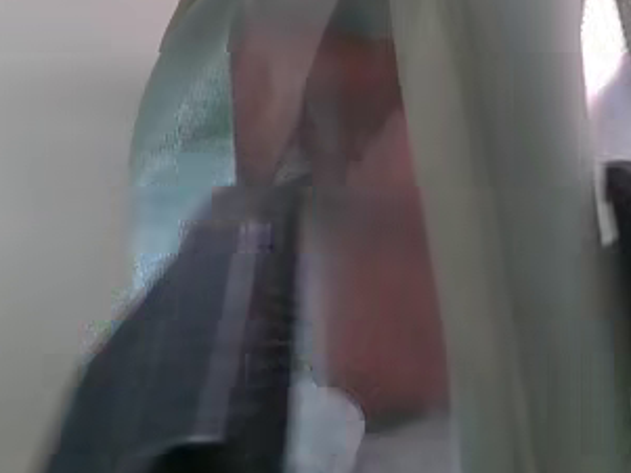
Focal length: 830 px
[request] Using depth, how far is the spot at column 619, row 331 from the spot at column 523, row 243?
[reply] 1.3 cm.
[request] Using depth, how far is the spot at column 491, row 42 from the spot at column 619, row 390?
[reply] 4.0 cm.
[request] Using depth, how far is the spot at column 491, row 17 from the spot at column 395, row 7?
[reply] 1.5 cm.
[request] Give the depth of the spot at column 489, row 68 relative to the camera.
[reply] 9.1 cm.
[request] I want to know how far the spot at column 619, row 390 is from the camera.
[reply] 8.4 cm.
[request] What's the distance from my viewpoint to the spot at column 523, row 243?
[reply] 8.7 cm.
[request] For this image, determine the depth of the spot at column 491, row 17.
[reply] 9.3 cm.
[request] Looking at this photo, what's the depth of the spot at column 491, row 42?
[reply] 9.2 cm.
